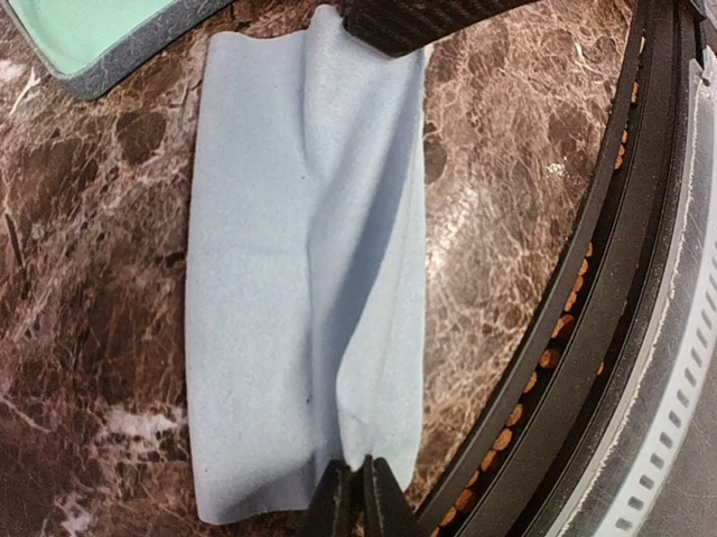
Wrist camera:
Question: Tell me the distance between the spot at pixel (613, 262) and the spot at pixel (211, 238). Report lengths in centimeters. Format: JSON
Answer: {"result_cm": 14.0}

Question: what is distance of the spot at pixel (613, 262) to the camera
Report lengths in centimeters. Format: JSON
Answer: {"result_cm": 12.4}

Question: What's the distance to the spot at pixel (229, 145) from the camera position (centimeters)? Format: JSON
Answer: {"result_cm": 9.4}

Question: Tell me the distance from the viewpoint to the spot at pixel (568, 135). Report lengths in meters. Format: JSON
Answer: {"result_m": 0.125}

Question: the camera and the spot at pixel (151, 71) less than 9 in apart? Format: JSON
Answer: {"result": true}

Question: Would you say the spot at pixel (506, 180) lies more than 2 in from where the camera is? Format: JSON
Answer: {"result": true}

